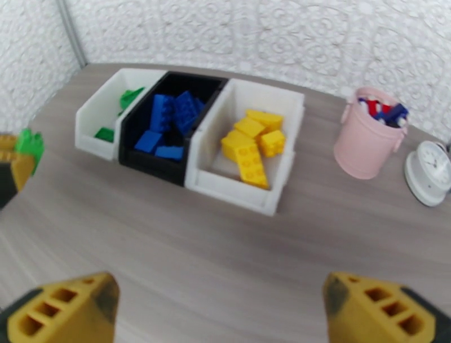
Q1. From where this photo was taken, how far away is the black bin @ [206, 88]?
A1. 0.378 metres

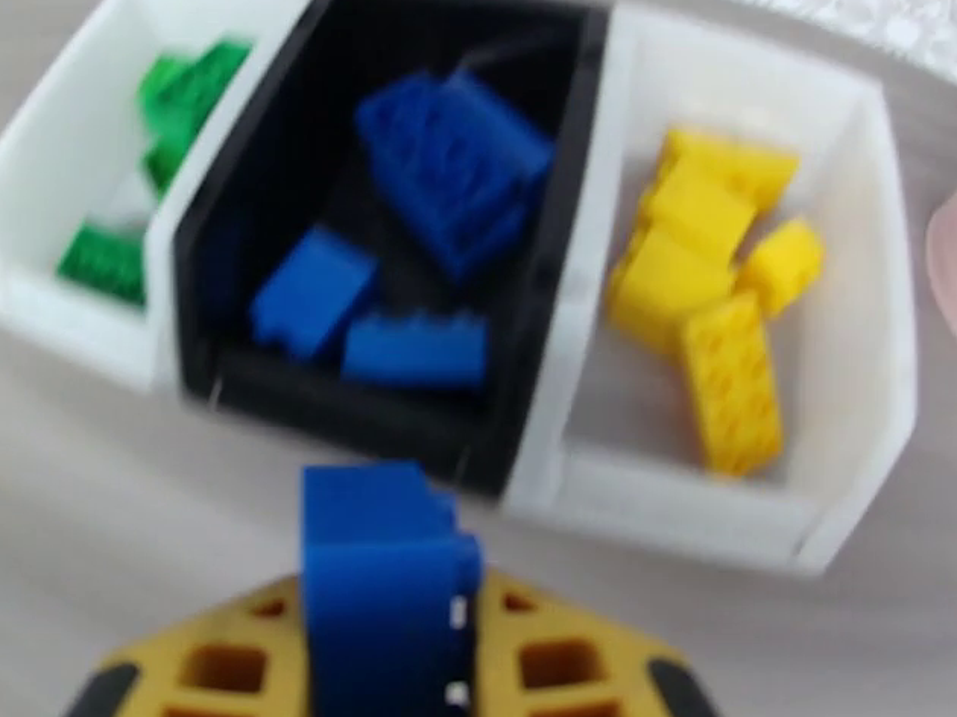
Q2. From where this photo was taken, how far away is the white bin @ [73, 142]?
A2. 0.278 metres

